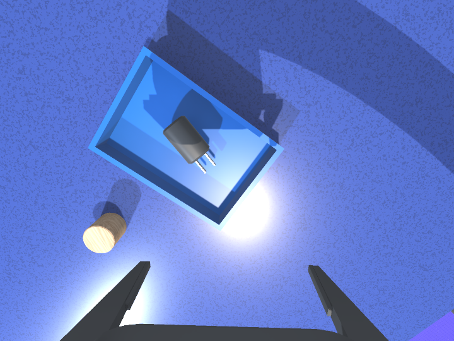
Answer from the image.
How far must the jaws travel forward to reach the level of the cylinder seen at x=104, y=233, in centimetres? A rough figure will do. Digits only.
10
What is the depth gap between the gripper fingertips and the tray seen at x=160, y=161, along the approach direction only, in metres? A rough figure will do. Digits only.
0.13
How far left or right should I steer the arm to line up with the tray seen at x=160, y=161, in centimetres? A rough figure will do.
left: 8
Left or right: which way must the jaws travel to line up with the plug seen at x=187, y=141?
left
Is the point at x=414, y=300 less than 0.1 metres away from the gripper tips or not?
no
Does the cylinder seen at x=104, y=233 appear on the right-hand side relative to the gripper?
no
